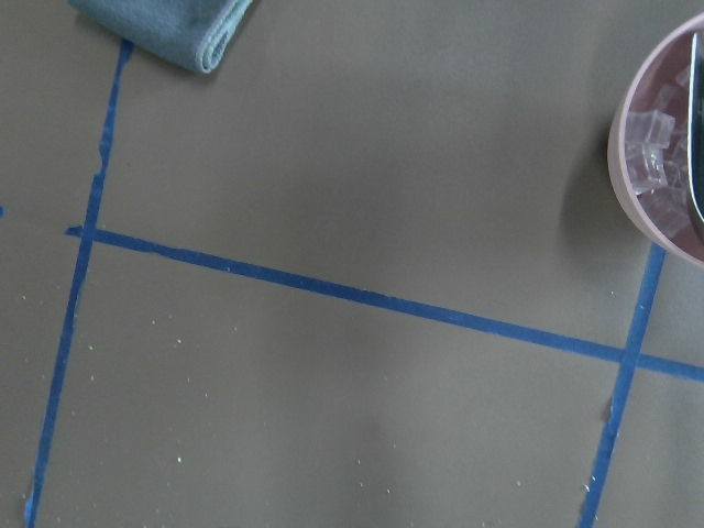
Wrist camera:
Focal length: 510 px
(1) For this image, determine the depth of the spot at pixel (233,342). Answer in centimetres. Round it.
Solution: About 38 cm from the camera.
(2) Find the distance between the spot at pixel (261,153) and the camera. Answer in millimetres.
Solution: 369 mm, roughly.
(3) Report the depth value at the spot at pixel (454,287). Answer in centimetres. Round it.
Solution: About 36 cm from the camera.
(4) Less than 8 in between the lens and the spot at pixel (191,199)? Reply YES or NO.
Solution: NO
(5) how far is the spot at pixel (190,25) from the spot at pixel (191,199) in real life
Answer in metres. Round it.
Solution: Looks like 0.12 m.
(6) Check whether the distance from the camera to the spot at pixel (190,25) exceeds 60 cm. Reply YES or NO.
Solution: NO
